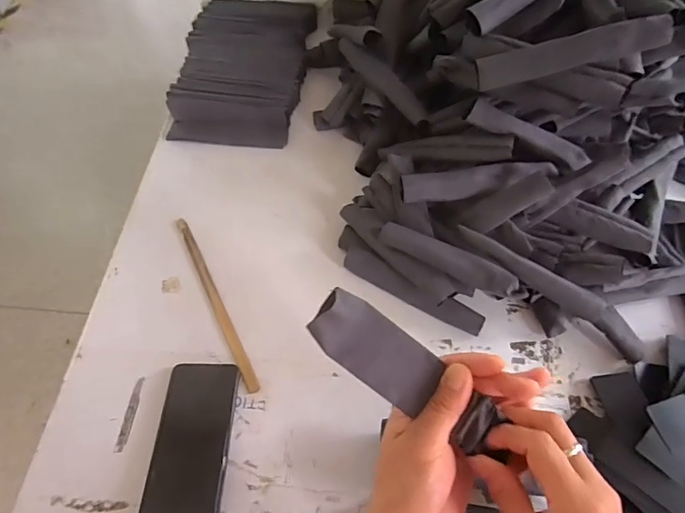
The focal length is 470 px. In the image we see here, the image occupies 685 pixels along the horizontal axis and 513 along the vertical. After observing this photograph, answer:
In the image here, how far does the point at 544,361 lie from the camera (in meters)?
0.56

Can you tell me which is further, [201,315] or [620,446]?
[201,315]

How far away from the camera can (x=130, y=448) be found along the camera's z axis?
0.51m

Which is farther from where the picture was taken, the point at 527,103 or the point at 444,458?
the point at 527,103

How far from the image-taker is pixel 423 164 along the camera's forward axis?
24.99 inches

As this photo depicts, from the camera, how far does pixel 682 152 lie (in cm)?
62.0

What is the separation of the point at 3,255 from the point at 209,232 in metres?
1.58

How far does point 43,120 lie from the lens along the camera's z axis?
1979mm

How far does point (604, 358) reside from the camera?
0.56 metres

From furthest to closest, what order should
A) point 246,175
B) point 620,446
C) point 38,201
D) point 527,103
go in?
point 38,201 → point 246,175 → point 527,103 → point 620,446

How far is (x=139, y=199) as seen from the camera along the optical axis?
0.68 meters

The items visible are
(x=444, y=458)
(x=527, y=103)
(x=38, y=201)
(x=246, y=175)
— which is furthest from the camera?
(x=38, y=201)

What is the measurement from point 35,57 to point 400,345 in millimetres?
2486

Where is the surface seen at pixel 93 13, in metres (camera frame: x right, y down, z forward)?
(-1.233, -1.202, 2.316)

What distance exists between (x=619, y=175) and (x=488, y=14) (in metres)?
0.26

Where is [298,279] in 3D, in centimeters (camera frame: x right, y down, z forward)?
(-5.6, 3.0, 58.9)

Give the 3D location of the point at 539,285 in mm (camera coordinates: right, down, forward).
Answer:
(228, 34, 540)

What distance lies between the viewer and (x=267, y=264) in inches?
23.61

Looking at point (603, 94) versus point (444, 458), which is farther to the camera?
point (603, 94)

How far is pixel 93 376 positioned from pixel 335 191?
0.39 m

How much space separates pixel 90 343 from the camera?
0.57 m

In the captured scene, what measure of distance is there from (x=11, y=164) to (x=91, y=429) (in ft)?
5.93

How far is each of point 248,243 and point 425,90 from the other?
0.36 meters
